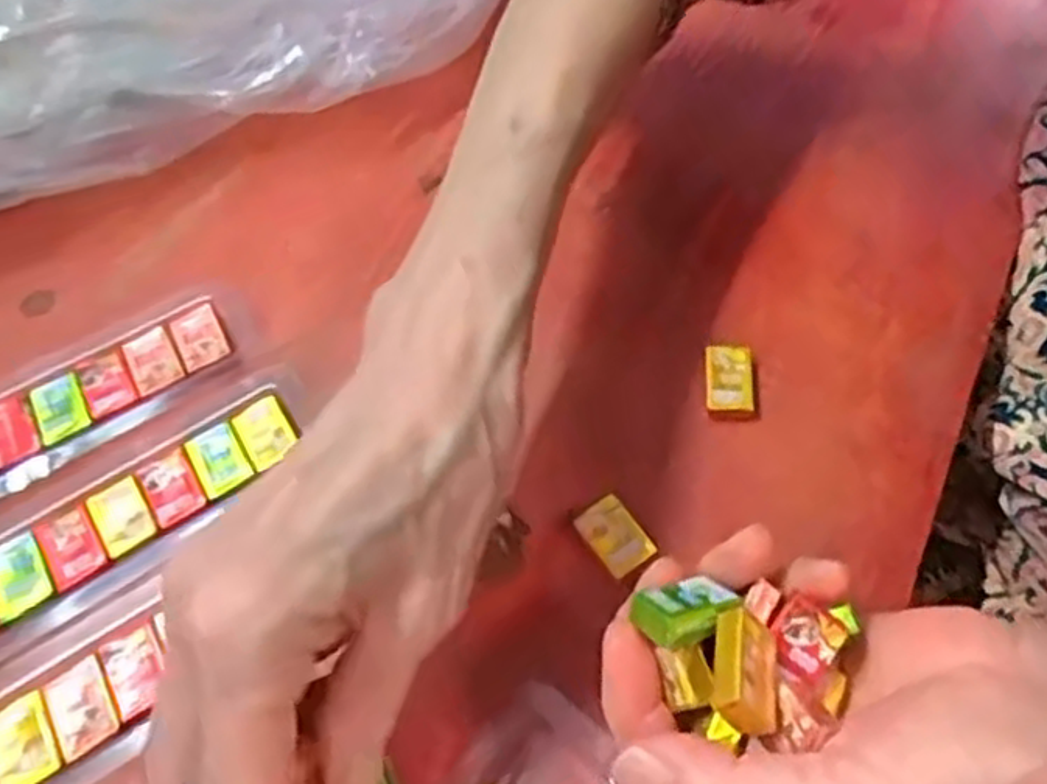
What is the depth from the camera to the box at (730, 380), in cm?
33.6
